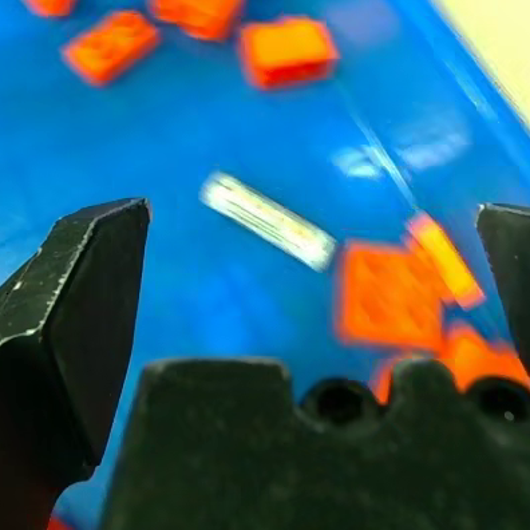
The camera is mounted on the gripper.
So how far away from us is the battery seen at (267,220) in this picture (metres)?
0.187 m
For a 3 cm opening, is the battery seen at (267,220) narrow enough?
Yes
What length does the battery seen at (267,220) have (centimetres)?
5.4 cm
